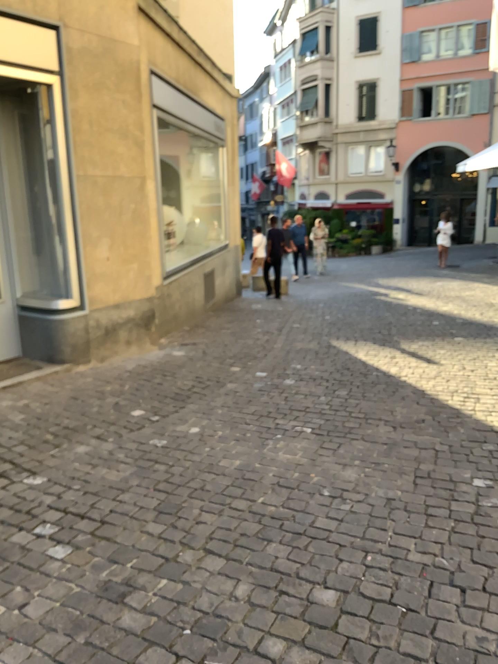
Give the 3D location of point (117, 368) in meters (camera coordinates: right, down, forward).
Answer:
(-1.16, 0.39, 4.97)

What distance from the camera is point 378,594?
202 cm

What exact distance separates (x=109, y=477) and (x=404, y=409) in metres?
2.14

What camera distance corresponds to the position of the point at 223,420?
12.4 feet

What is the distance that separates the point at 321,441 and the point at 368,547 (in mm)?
1146

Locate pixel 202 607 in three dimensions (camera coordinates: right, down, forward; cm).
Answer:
(-16, 98, 195)

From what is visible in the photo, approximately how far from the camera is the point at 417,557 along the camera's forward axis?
2.24 meters

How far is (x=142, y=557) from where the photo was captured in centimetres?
223

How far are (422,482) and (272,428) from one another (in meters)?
1.07

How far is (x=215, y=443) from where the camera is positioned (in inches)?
133

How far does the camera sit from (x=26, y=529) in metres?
2.44

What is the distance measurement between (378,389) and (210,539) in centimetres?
246

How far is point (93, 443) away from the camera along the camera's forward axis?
3.37 meters

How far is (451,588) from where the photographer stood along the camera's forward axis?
2061 mm

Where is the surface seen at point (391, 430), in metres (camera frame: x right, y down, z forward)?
(0.93, 0.68, 3.61)

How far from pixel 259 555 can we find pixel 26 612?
87 cm

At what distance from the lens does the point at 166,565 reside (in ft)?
7.16

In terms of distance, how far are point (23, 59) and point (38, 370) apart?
250 centimetres
